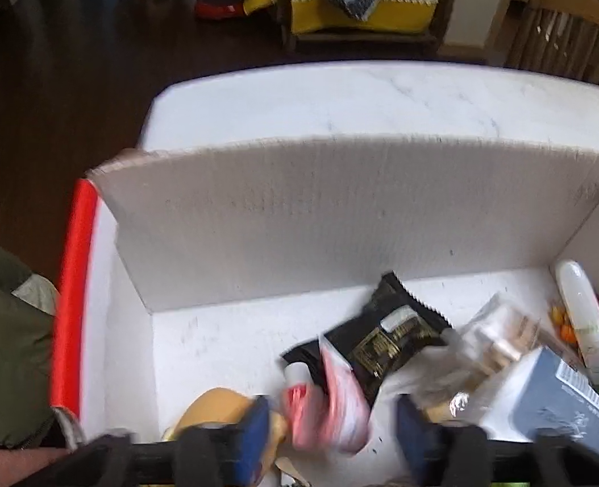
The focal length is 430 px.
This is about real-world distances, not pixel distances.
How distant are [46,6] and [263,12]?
6.437 ft

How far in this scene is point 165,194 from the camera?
17.2 centimetres

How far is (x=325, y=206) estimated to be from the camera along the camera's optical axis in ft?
0.647

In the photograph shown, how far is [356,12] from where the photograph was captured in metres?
1.524

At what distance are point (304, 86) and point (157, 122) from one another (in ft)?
0.464

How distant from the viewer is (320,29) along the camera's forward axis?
1.726 m

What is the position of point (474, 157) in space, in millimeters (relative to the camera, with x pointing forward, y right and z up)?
(185, 80, 42)

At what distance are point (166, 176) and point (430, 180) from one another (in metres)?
0.118

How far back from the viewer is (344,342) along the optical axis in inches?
8.03

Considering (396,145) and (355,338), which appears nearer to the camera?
(396,145)

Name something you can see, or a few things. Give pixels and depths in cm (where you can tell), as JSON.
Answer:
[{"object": "yellow toy", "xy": [213, 414]}, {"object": "blurred pink packet", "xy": [332, 408]}, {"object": "wooden chair", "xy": [565, 33]}, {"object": "black snack packet", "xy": [383, 337], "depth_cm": 19.8}]

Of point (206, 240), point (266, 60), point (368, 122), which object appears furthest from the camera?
point (266, 60)

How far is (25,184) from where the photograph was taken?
1324 millimetres

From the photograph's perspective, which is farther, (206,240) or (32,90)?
(32,90)

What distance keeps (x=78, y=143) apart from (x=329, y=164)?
1.585m

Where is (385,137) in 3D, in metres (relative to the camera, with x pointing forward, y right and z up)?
(0.174, 0.035, 0.045)

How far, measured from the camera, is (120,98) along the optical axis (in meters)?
1.633

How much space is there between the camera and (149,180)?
16.5 cm
